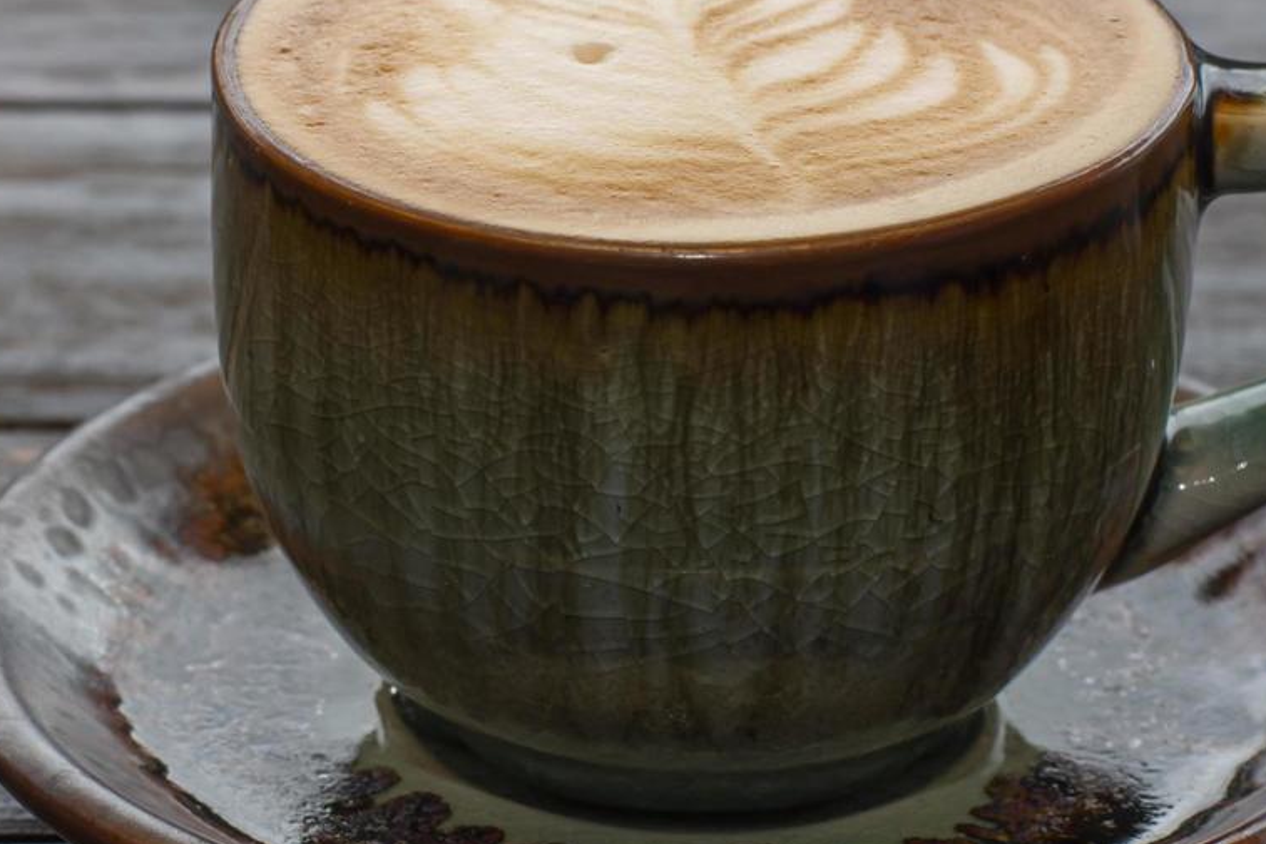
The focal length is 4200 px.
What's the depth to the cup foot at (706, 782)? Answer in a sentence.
The cup foot at (706, 782) is at a depth of 41.9 cm.

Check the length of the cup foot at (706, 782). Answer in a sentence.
The overall length of the cup foot at (706, 782) works out to 5.5 cm.

